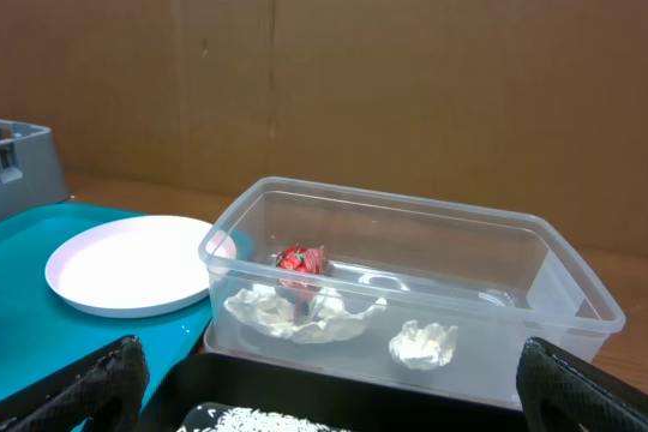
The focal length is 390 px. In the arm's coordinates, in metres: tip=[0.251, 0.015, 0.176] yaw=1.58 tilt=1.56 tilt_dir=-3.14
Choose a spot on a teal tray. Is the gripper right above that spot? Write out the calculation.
Teal tray: pixel (19, 334)
Going straight down, the gripper lands: below the image
Offset right in the image ~ -0.247 m
Offset up in the image ~ 0.182 m
Image right, in the arm's axes = (cos(yaw), sin(yaw)) = (cos(1.58), sin(1.58)) = (-0.009, 1.000)
Image up, in the arm's axes = (-sin(yaw), cos(yaw)) = (-1.000, -0.009)
Move = offset right * image right + offset up * image up = -0.247 * (-0.009, 1.000) + 0.182 * (-1.000, -0.009) = (-0.180, -0.249) m
Target = tip + move = (0.251, 0.015) + (-0.180, -0.249) = (0.071, -0.234) m
Distance to move = sqrt((-0.180)**2 + (-0.249)**2) = 0.307 m
Lined up (within 0.02 m)? 0.307 >= 0.02, so no
